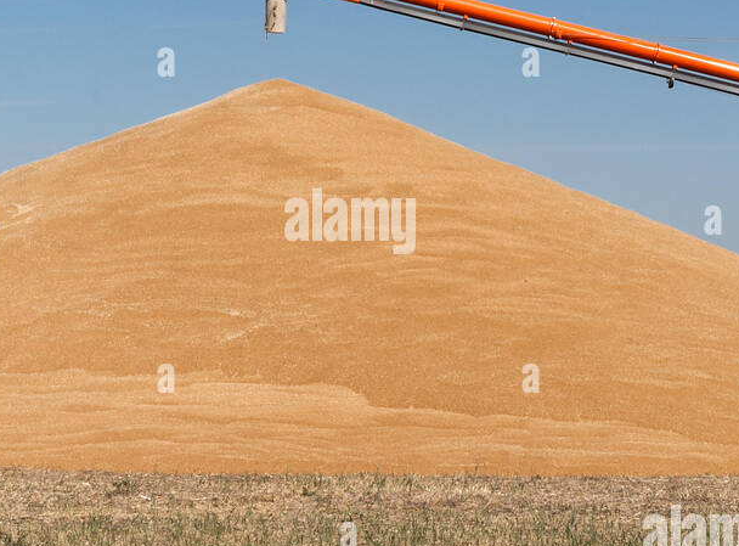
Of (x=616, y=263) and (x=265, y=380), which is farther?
(x=616, y=263)

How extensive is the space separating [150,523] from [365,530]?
235cm

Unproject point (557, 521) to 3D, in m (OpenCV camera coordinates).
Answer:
(2.08, 2.75, 16.43)

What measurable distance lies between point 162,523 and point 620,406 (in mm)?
9551

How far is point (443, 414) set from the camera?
897 inches

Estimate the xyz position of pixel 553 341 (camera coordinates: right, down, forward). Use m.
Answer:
(3.13, 1.16, 25.21)

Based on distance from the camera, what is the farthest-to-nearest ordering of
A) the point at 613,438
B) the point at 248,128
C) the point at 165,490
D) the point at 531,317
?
the point at 248,128, the point at 531,317, the point at 613,438, the point at 165,490

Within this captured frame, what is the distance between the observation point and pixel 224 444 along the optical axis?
21.3 meters

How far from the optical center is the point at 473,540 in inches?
595

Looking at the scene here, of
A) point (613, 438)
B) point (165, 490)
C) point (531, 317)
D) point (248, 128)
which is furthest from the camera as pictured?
point (248, 128)

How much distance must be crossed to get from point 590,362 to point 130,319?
818 cm

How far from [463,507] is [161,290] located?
37.3 ft

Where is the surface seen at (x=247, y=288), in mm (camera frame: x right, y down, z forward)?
(-2263, 293, 27347)

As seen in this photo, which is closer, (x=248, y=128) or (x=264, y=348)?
(x=264, y=348)

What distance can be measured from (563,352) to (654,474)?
446 centimetres

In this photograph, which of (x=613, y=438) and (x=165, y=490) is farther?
(x=613, y=438)

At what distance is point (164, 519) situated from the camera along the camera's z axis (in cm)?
1629

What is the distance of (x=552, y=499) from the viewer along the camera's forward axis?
18.3 m

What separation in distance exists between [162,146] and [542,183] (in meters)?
8.97

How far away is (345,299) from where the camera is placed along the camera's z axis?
26667 mm

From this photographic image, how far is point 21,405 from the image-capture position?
23.4 m

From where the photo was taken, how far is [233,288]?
27.3 meters

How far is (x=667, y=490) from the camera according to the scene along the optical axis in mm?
19199
